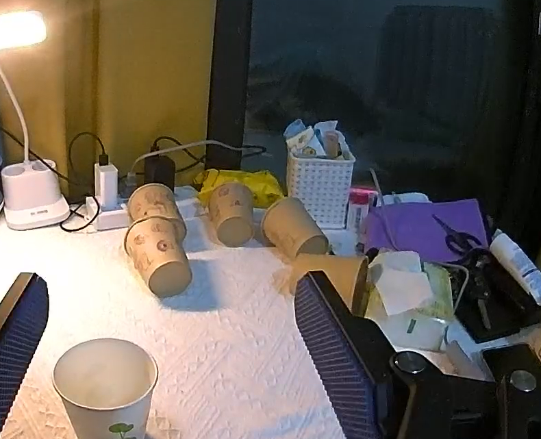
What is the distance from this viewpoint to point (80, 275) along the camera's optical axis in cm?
48.9

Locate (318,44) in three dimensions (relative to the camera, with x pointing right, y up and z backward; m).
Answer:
(0.104, 0.331, -0.762)

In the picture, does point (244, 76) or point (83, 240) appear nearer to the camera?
point (83, 240)

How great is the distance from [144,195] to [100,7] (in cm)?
29.3

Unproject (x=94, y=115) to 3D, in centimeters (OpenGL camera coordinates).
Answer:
(-27.8, 16.5, -61.6)

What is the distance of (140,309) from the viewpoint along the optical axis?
45.3 centimetres

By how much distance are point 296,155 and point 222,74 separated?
0.194m

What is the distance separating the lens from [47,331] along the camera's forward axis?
385mm

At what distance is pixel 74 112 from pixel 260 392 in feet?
1.649

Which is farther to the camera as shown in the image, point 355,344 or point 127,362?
point 127,362

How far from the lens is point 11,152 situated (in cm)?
58.9

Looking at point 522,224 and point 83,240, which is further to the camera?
point 522,224

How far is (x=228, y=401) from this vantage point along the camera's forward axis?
35.4 cm

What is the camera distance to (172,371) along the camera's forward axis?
0.377 m

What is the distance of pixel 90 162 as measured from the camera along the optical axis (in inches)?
25.25

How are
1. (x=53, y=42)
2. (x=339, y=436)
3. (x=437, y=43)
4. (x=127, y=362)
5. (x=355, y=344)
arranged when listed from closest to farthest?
(x=355, y=344) → (x=127, y=362) → (x=339, y=436) → (x=53, y=42) → (x=437, y=43)

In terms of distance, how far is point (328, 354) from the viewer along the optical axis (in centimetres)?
10.0

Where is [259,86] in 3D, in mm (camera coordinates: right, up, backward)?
(-16, 240, -742)

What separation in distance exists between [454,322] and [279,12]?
1.909ft

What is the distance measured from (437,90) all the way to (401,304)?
0.730 m

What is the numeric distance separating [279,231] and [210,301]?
14.8 cm

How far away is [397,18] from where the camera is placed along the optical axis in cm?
82.8

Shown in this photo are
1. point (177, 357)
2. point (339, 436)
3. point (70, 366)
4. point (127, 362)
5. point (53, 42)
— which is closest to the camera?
point (70, 366)
